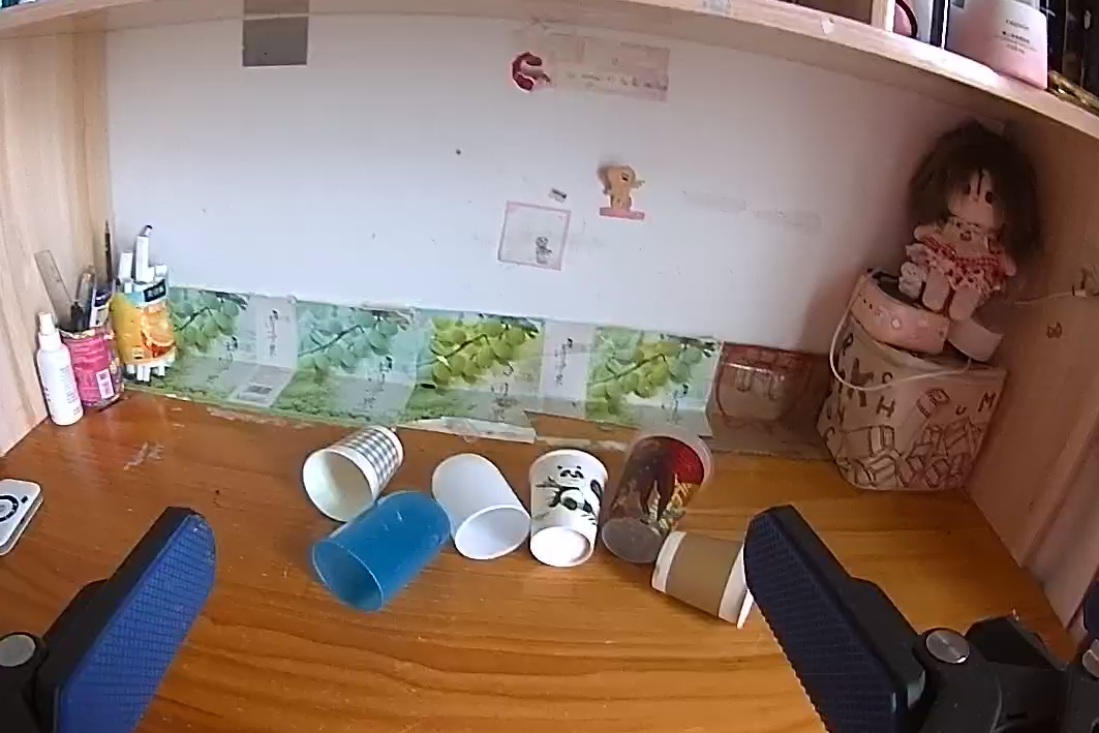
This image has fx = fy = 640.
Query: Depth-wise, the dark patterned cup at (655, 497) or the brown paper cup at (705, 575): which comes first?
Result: brown paper cup
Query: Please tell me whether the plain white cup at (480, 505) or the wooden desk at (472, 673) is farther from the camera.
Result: plain white cup
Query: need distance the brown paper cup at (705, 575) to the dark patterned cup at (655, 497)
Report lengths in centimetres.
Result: 8.8
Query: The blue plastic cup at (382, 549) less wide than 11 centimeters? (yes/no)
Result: yes
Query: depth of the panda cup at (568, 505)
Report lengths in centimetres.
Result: 51.1
